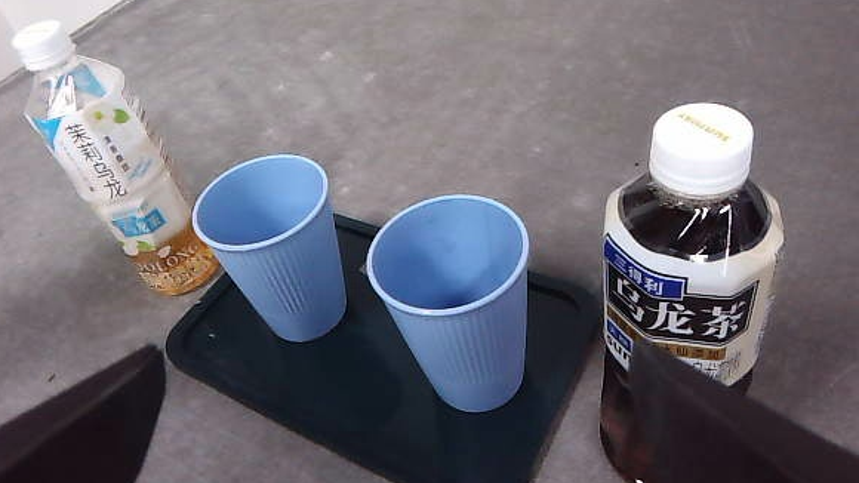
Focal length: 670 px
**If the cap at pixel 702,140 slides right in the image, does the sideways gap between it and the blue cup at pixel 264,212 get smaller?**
no

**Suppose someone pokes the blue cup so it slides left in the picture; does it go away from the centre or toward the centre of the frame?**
away from the centre

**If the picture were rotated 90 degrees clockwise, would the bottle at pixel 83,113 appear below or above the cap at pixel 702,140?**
above

